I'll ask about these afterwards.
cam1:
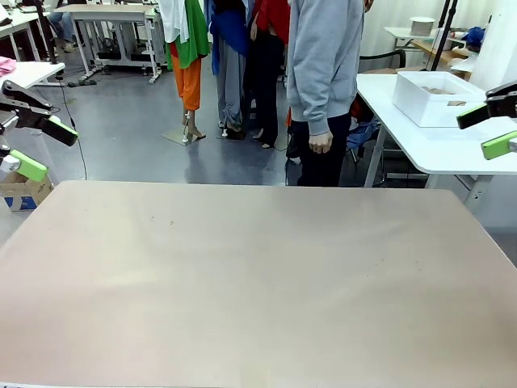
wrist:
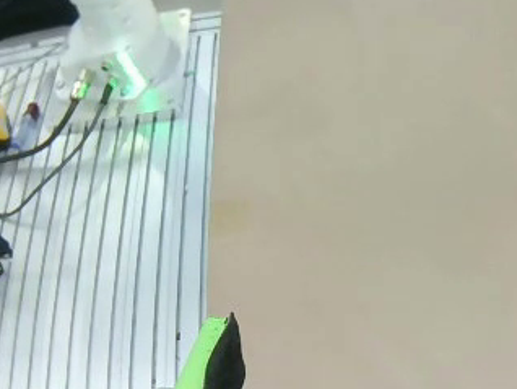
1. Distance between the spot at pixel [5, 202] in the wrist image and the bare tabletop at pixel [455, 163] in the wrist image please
Just about 685 mm.
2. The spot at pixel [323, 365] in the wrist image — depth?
It's 526 mm away.
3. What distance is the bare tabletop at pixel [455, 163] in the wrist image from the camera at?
Somewhere near 610 mm.
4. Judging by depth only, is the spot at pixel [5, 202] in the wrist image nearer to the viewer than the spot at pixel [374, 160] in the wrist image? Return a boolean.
False
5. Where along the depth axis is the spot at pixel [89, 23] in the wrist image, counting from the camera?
The depth is 860 mm.
